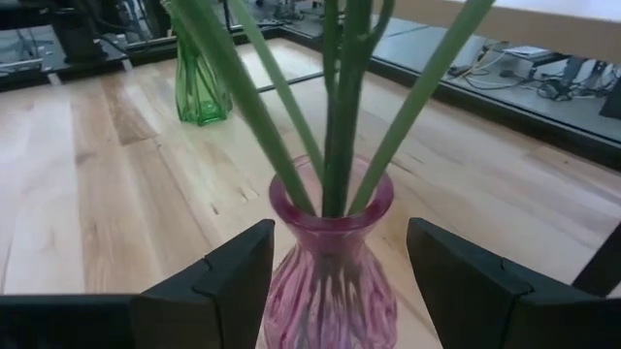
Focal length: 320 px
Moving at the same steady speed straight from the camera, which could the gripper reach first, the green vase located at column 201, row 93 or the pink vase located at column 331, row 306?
the pink vase
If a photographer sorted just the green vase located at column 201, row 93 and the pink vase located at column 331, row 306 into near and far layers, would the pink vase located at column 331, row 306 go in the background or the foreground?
the foreground
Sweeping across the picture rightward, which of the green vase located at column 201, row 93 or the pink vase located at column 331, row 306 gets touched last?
the pink vase
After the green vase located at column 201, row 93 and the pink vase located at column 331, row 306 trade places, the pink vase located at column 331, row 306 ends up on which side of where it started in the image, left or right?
left
